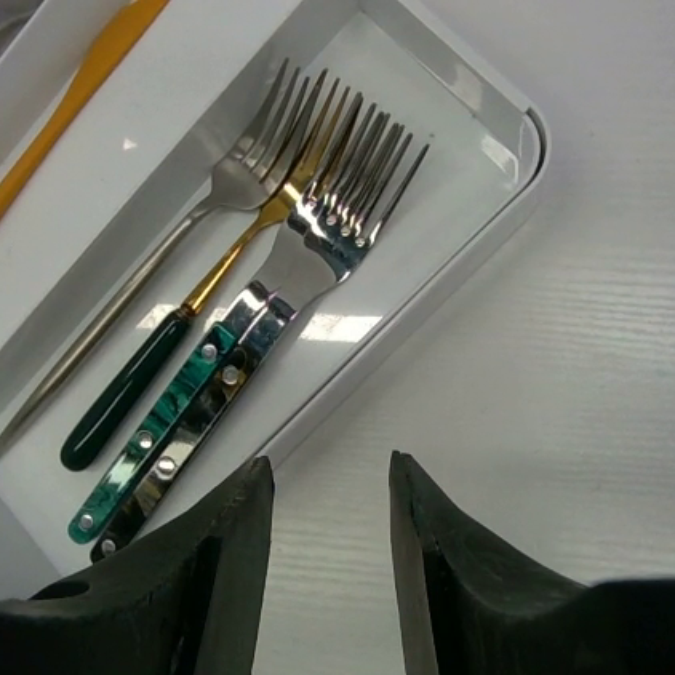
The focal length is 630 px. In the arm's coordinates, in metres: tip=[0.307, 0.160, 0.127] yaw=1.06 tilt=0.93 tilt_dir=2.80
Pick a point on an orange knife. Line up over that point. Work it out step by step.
Orange knife: pixel (115, 39)
Going straight down, the gripper lands at: (397, 446)
Offset right in the picture ≈ -0.114 m
Offset up in the picture ≈ 0.172 m
Picture right, in the arm's axes = (cos(yaw), sin(yaw)) = (cos(1.06), sin(1.06)) = (0.489, 0.872)
Picture up, in the arm's axes = (-sin(yaw), cos(yaw)) = (-0.872, 0.489)
Move = offset right × picture right + offset up × picture up = -0.114 × (0.489, 0.872) + 0.172 × (-0.872, 0.489) = (-0.206, -0.015) m
Target = tip + move = (0.307, 0.160) + (-0.206, -0.015) = (0.101, 0.145) m
Distance to move = √((-0.206)² + (-0.015)²) = 0.207 m
Lined up already (within 0.02 m)? 0.207 ≥ 0.02, so no
